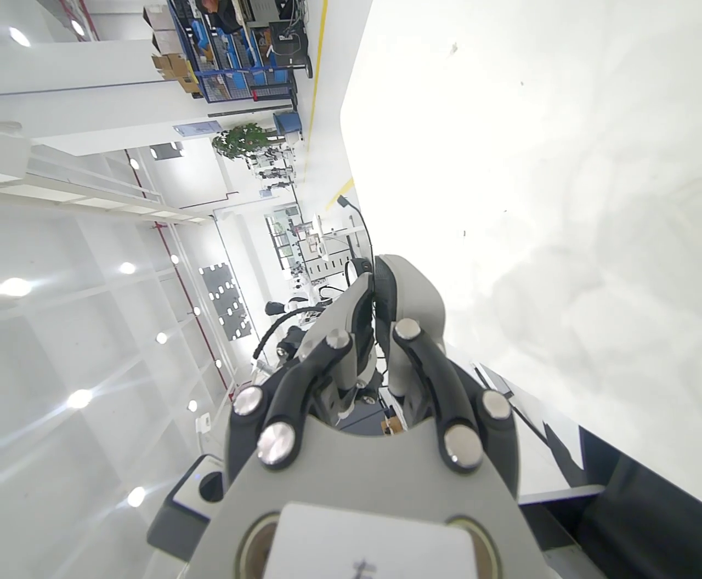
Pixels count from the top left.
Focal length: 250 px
Input: Estimate how far from the lens point 93,69 is. I need it in feet. Round it.
Output: 12 feet
Input: I need the depth offset of point 355,271 relative to point 464,291, please. I need it in feet. Round it.
Output: 9 feet
Input: Need the farther of point 186,202 and point 509,221 from the camera.
Output: point 186,202
Input: Who's closer to the camera, point 571,332 or point 100,112?
Output: point 571,332
Input: Now find how far point 355,271 is from point 93,69. I need it in feet. Round it.
Output: 16 feet
Input: I'm wondering how far point 509,221 is from point 100,112. I need it in feet. Round it.
Output: 19 feet
Input: How far apart, point to point, are point 186,202 and point 464,291 (feet)? Round it.
Output: 24 feet
